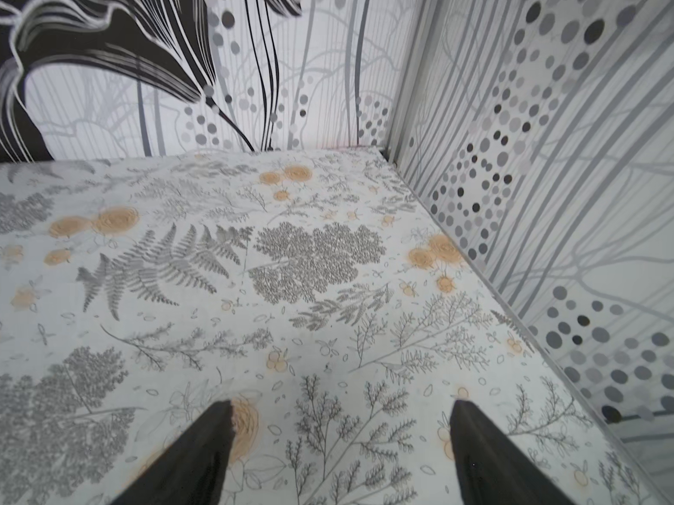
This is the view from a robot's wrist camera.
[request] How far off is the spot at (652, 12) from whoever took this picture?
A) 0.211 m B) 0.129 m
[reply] A) 0.211 m
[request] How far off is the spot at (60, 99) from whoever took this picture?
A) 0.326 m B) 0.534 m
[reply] A) 0.326 m
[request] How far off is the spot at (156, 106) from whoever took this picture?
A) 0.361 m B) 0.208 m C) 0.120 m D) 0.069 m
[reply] A) 0.361 m
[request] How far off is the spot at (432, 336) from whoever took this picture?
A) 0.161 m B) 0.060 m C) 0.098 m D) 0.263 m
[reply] D) 0.263 m
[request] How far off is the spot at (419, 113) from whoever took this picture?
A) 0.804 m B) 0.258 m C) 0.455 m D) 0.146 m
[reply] C) 0.455 m
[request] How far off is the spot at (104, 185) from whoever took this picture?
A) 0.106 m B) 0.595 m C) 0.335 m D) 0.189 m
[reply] C) 0.335 m
